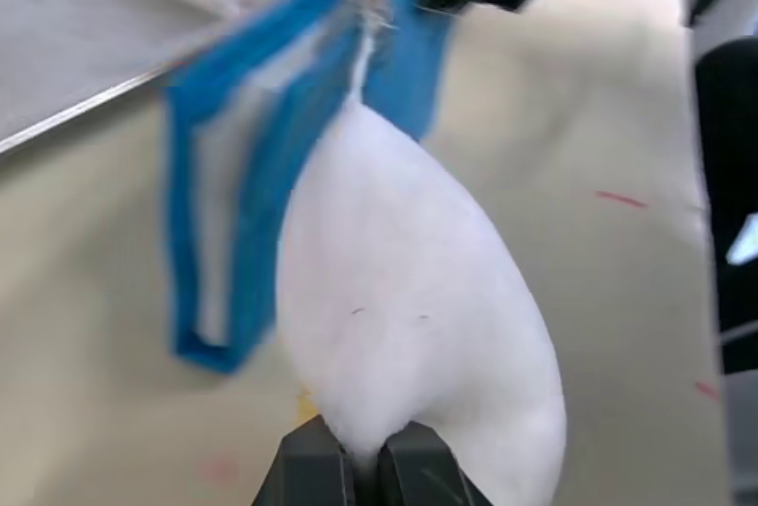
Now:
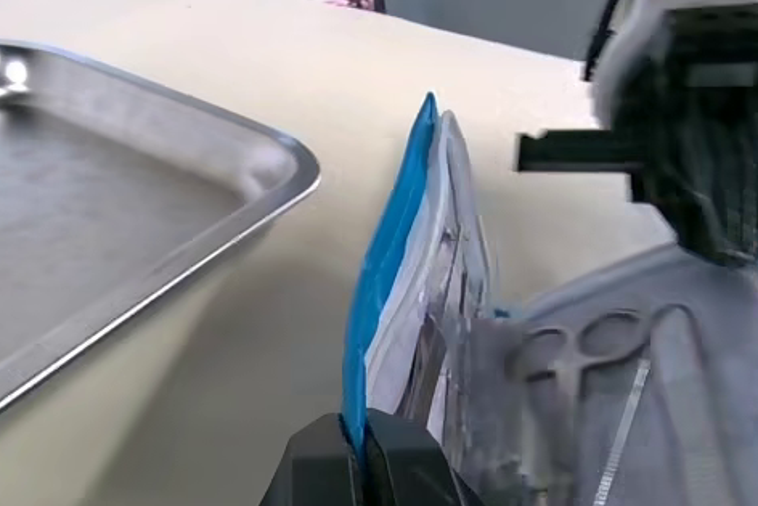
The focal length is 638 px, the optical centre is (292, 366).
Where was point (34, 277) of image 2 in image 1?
[34, 66]
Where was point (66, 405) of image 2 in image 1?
[50, 164]
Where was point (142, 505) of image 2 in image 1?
[102, 236]
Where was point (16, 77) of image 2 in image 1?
out of view
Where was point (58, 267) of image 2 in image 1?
[56, 60]
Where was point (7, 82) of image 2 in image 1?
out of view
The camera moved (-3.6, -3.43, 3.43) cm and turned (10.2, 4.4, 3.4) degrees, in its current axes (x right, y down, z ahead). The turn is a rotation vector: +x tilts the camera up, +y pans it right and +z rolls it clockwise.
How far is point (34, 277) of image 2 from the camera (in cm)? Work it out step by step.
Match in image 1: (34, 66)
Lens distortion: small
Corrected for the turn = (34, 66) rotated by (-10.2, -4.4, -3.4) degrees = (-20, 204)
Shift in y = 204 - 277 = -73 px
Pixels from centre = 204 - 366 = -162 px
Depth = (focal length * move down - pixels from centre * move ahead) / shift = (638 * (-3.43) - (-162) * 3.43) / (-73) = (-2188.34 - (-555.66)) / (-73) = -1632.68 / (-73) = 22.4 cm
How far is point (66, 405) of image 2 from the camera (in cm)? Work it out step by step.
Match in image 1: (50, 164)
Lens distortion: small
Corrected for the turn = (50, 164) rotated by (-10.2, -4.4, -3.4) degrees = (-6, 295)
Shift in y = 295 - 405 = -110 px
Pixels from centre = 295 - 366 = -71 px
Depth = (focal length * move down - pixels from centre * move ahead) / shift = (638 * (-3.43) - (-71) * 3.43) / (-110) = (-2188.34 - (-243.53)) / (-110) = -1944.81 / (-110) = 17.7 cm
